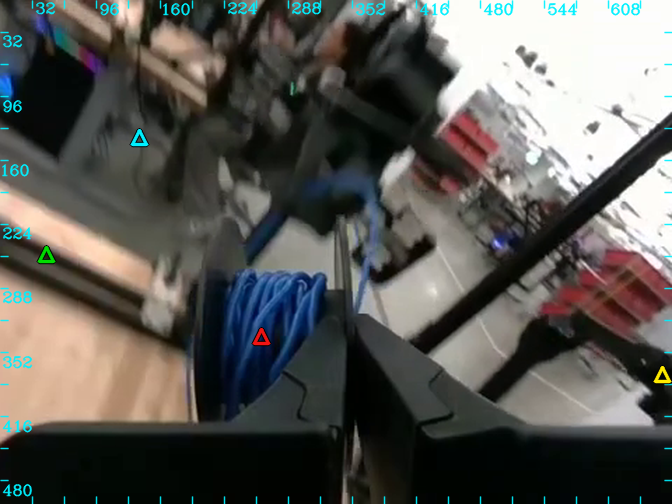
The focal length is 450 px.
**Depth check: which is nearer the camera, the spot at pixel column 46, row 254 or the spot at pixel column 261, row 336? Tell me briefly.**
Going with the spot at pixel column 261, row 336.

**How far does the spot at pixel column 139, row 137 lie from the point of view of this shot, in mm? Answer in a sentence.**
I'd estimate 2808 mm.

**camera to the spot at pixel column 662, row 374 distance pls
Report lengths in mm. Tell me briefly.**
Around 669 mm.

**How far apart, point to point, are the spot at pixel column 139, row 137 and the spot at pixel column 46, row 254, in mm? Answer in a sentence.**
It comes to 2373 mm.

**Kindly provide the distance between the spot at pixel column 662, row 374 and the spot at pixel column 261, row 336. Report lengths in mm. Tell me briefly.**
754 mm

